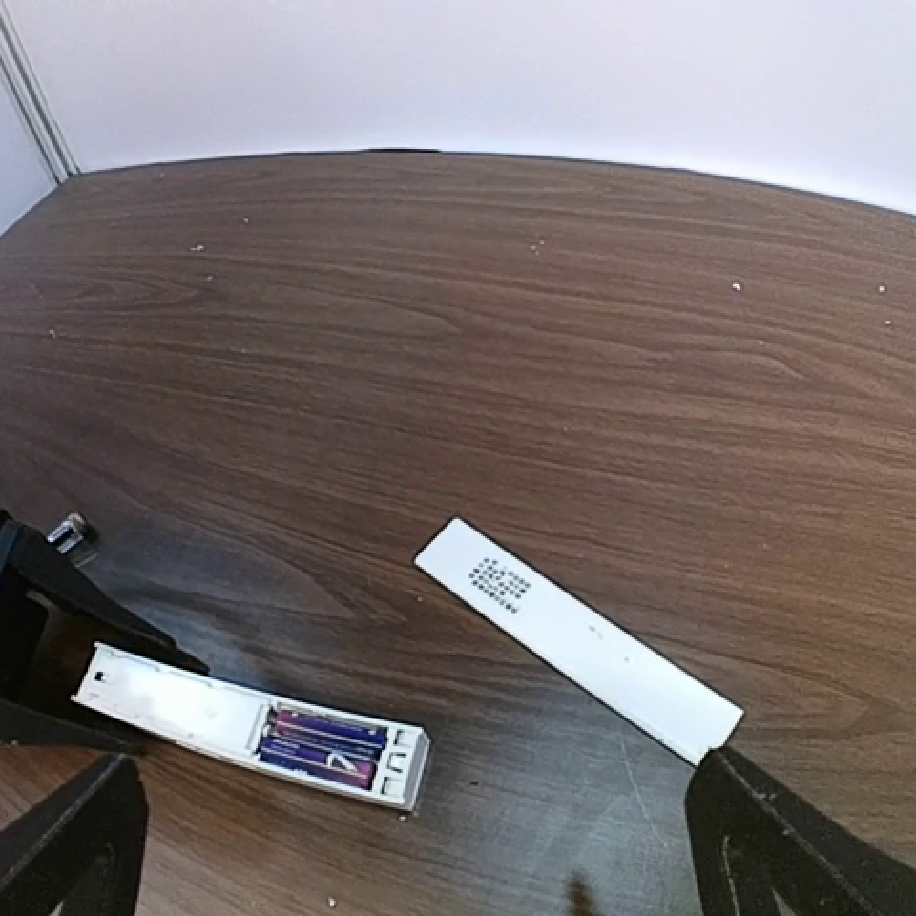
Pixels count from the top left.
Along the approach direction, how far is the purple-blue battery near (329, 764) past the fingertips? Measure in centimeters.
8.7 centimeters
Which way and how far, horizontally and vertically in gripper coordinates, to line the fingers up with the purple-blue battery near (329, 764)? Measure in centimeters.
Left 3.0 centimeters; down 9.9 centimeters
